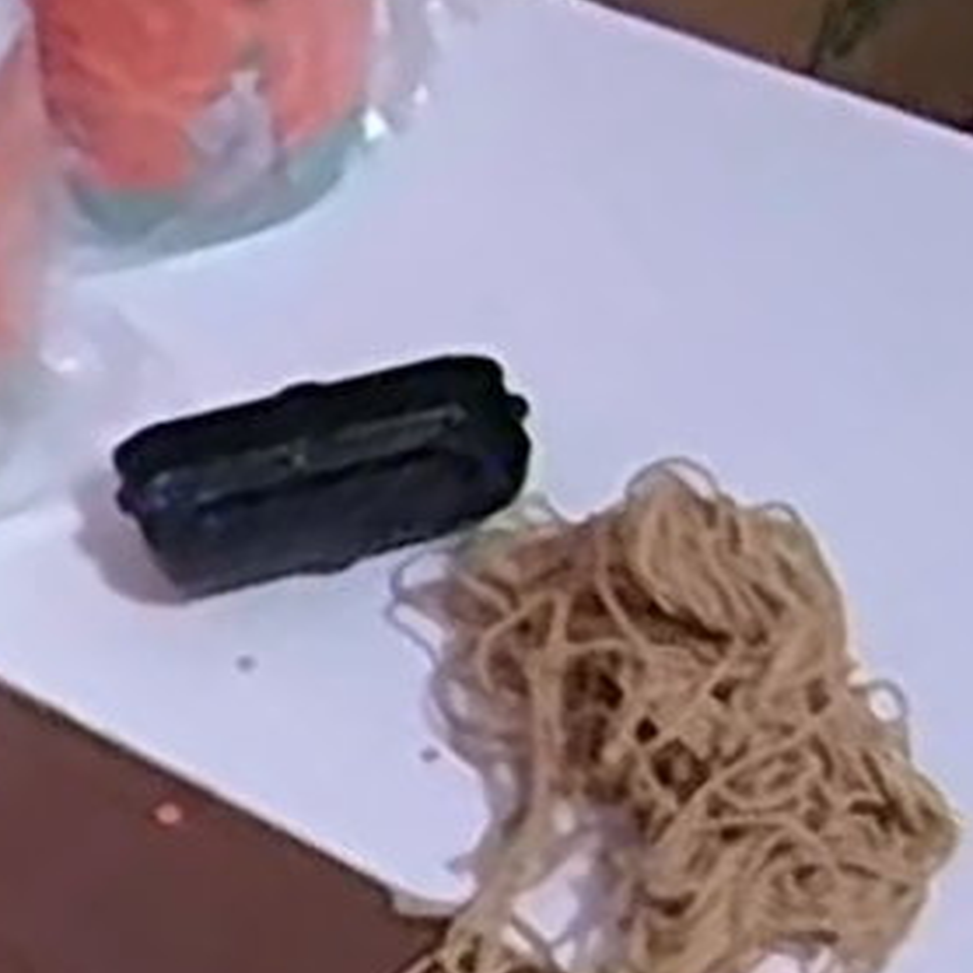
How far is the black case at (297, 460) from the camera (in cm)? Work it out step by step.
Edge pixels: (123, 514), (526, 402)
Physical size ≈ 11.5 cm
Size in the image = √((526 - 123)² + (514 - 402)²) = 418 px
Focal length ≈ 2350 px
Distance = focal length · physical size / size in the image = 2350 · 11.5 / 418 = 64.7 cm
